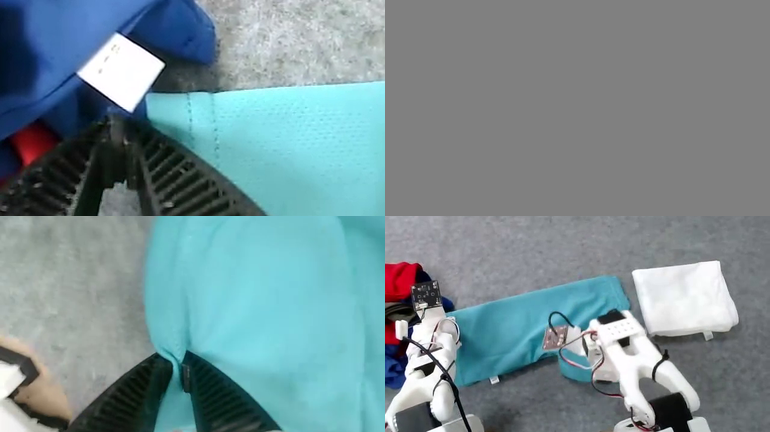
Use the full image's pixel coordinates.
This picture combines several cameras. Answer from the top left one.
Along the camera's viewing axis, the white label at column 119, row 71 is 10.8 cm out.
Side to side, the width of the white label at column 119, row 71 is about 1.5 cm.
